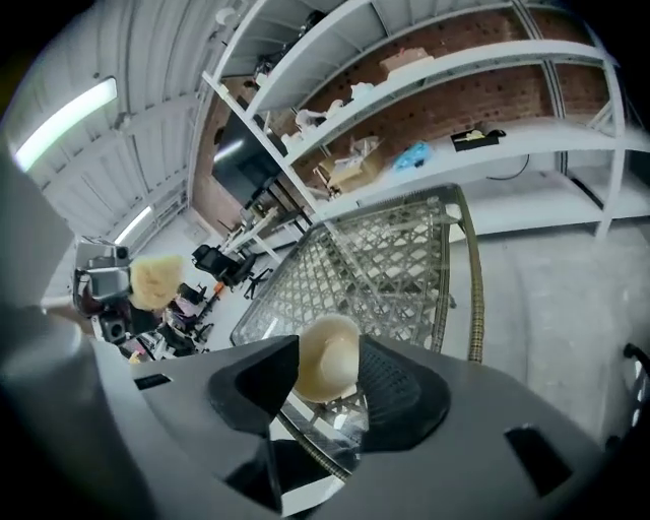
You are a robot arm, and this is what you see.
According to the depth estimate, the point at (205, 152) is 1691 millimeters from the camera.
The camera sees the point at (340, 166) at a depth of 847 millimeters.
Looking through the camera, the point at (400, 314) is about 208 millimeters away.
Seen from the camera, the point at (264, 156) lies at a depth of 1018 millimeters.
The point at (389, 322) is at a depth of 211 millimeters.
